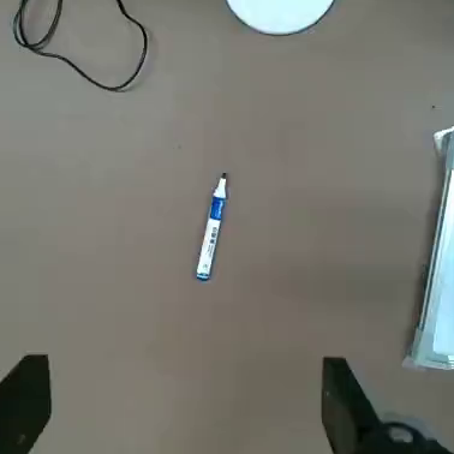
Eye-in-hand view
fingertip-to-marker lateral offset: right by 1.0cm
remaining stroke from the fingertips to the marker: 42.1cm
Cam-frame end effector up/down to face the marker: up
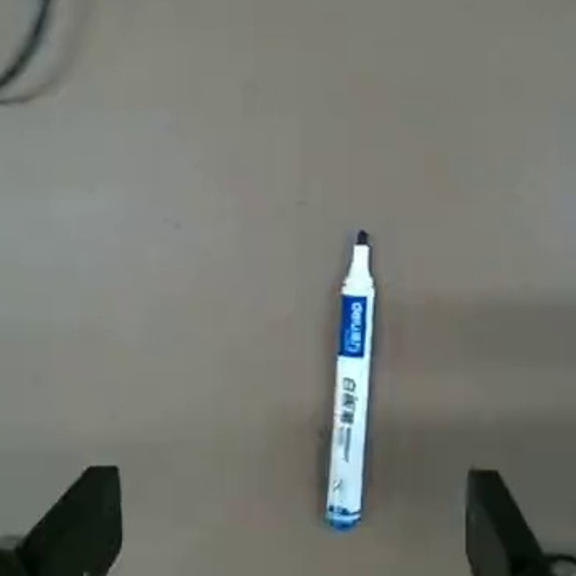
fingertip-to-marker at (356, 291) lateral offset: right by 1.8cm
remaining stroke from the fingertips to the marker at (356, 291): 13.5cm
Cam-frame end effector up/down to face the marker at (356, 291): up
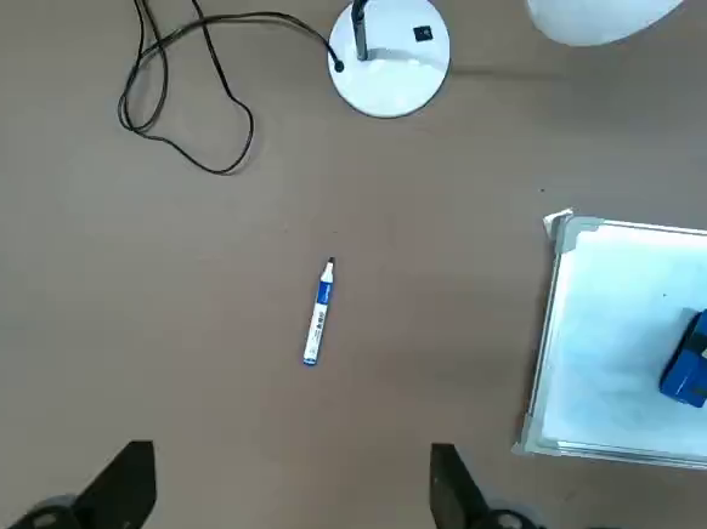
fingertip-to-marker lateral offset: right by 0.7cm
remaining stroke from the fingertips to the marker: 42.3cm
Cam-frame end effector up/down to face the marker: up
